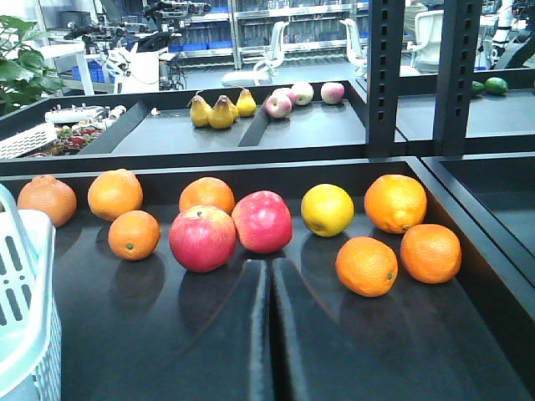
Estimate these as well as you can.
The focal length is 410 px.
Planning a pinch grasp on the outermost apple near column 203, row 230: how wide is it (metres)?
0.094 metres
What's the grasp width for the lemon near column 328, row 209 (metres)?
0.082 metres
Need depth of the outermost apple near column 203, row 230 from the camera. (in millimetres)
573 millimetres
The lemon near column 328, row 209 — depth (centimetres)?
63.8 centimetres
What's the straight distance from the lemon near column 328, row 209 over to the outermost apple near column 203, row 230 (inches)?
7.7 inches
